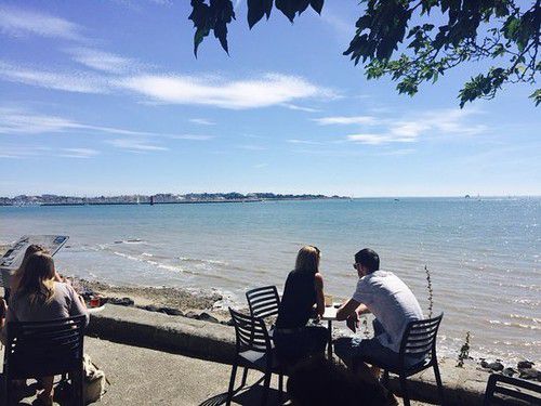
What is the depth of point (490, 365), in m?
7.63
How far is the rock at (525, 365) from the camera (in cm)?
818.8
